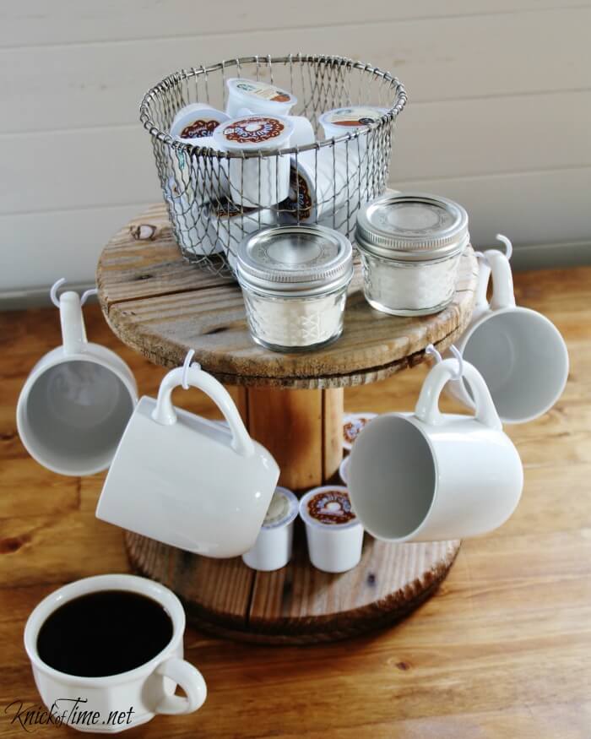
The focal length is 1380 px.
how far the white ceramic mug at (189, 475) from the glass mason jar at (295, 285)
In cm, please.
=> 13.3 cm
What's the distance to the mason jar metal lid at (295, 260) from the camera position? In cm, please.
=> 84.0 cm
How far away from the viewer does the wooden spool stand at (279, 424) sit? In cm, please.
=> 102.6 cm
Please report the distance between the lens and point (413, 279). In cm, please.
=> 85.8 cm
